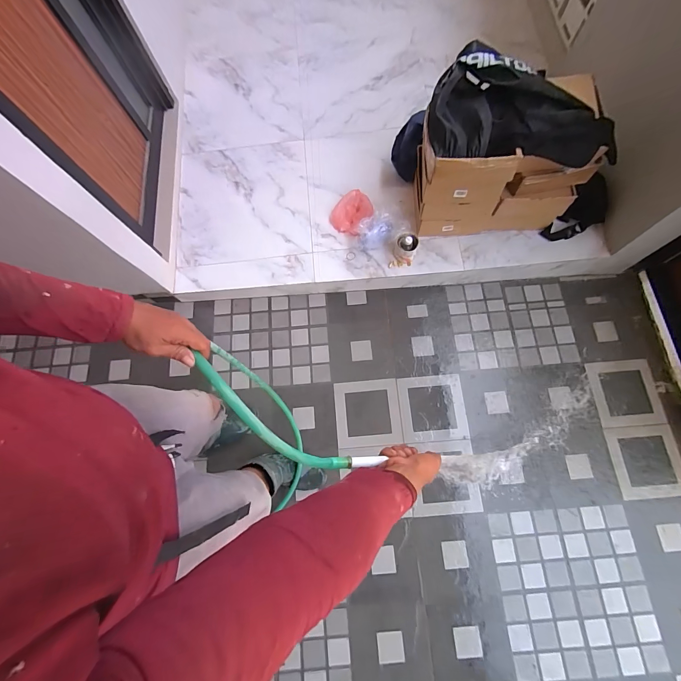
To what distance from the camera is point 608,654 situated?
1.047m

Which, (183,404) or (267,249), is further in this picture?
(267,249)

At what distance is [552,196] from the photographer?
1.185 metres

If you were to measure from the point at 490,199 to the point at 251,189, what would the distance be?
998mm

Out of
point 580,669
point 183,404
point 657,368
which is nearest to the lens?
point 183,404

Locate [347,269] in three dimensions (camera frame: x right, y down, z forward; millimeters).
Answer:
(27, -291, 1366)

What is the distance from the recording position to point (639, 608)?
1.080m

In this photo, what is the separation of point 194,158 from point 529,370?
5.824ft

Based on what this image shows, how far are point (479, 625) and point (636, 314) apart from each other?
1.341m

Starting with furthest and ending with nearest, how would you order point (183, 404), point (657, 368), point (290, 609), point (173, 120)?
1. point (173, 120)
2. point (657, 368)
3. point (183, 404)
4. point (290, 609)

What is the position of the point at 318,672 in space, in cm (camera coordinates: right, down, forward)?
(-7.2, 107.2, 107.3)

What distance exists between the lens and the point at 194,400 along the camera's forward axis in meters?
0.763

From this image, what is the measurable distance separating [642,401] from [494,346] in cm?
58.2

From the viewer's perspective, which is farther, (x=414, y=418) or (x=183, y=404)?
(x=414, y=418)

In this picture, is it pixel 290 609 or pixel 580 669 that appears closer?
pixel 290 609

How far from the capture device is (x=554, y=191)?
117.6cm

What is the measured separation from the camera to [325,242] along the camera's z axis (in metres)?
1.404

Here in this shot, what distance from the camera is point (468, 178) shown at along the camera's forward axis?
3.436 ft

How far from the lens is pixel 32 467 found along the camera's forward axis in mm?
226

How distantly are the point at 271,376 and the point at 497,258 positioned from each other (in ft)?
3.419

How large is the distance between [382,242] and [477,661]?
148.3cm

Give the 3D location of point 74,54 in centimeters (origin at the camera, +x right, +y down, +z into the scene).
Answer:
(-85.7, -92.3, 107.1)

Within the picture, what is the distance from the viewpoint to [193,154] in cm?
159.3
